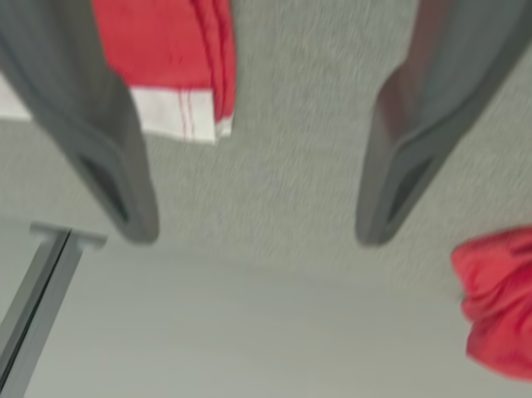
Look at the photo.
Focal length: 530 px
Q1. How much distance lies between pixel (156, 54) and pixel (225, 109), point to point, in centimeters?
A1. 4.7

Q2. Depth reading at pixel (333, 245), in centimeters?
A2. 39.0

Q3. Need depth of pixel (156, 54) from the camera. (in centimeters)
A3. 25.8

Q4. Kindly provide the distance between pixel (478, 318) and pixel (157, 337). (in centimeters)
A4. 41.5

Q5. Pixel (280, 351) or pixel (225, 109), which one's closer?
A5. pixel (225, 109)

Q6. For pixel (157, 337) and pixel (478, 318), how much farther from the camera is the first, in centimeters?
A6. 25.3

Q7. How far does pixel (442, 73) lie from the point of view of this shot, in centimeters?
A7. 7.1

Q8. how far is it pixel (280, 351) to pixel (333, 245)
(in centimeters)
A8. 34.5

